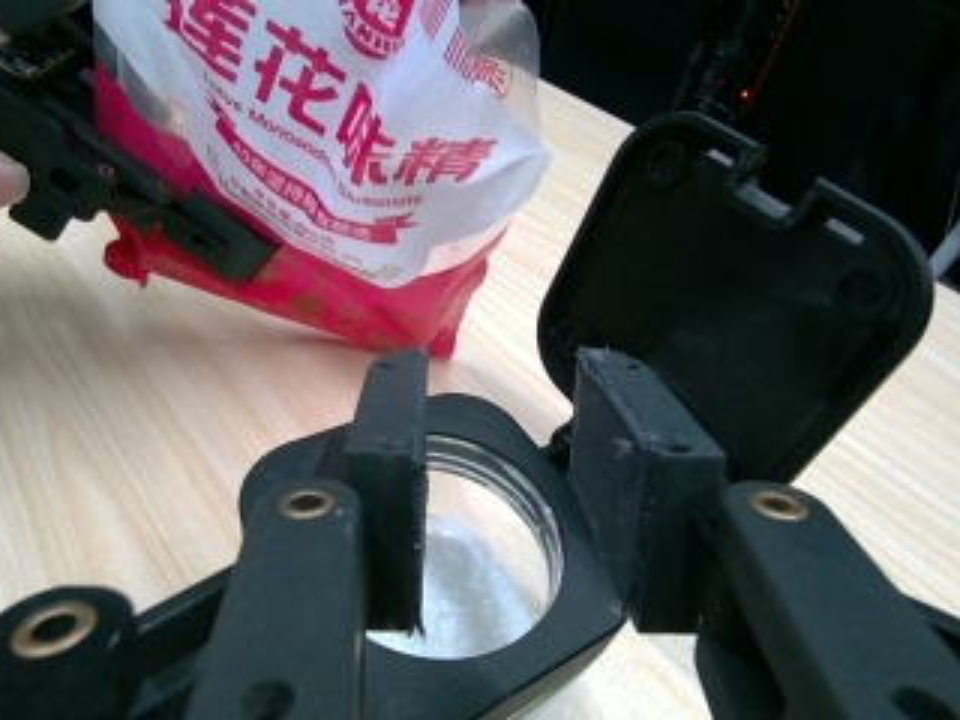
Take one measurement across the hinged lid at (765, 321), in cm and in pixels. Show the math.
Real span ~ 7.3 cm
Edges: (582, 228), (882, 380)
Span in pixels = sqrt((882 - 582)**2 + (380 - 228)**2) = 336 px
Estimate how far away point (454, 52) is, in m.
0.17
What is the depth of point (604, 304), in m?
0.16
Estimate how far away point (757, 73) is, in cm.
187.9
